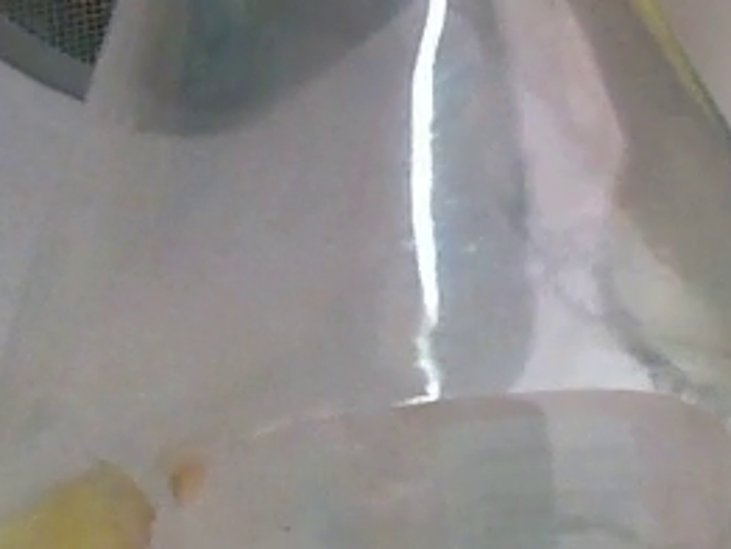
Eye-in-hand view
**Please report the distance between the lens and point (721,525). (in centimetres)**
4.9 centimetres

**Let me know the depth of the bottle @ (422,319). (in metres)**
0.050 metres

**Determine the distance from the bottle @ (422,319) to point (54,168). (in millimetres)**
343 millimetres

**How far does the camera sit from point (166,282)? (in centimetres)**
5.5 centimetres

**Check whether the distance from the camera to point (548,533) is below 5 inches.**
yes

